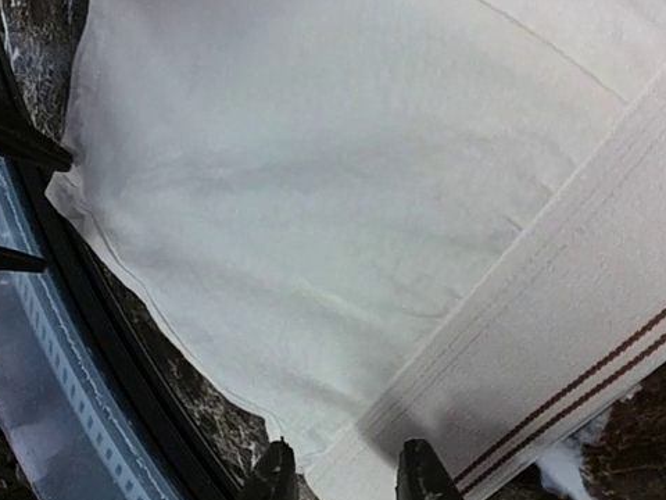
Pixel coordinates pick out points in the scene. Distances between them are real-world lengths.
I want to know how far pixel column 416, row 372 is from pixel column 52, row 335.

approximately 9.4 inches

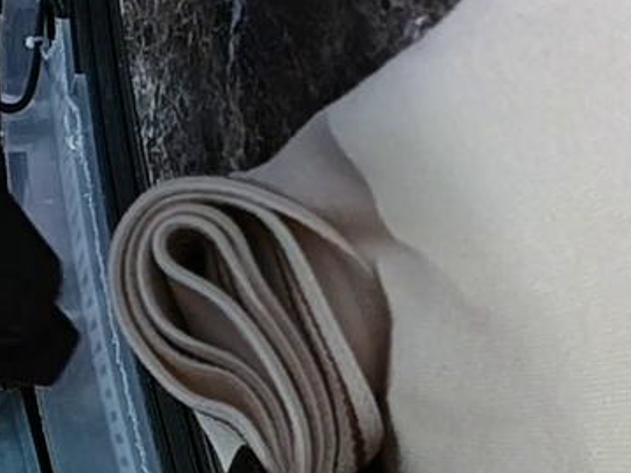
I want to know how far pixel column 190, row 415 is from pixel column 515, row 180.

approximately 5.7 inches

